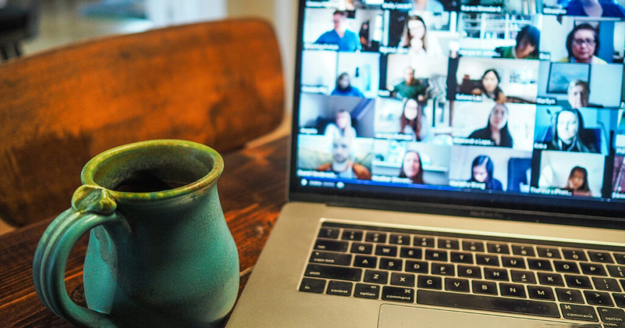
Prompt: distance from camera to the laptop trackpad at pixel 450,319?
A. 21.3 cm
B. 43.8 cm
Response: B

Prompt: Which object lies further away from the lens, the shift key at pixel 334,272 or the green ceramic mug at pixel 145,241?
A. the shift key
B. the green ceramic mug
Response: A

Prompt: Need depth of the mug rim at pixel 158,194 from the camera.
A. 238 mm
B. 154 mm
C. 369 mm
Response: C

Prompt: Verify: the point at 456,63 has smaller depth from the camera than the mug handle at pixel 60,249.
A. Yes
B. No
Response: B

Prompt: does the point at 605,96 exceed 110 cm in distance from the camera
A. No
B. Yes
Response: A

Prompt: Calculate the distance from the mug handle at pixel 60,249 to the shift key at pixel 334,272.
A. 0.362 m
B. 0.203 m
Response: B

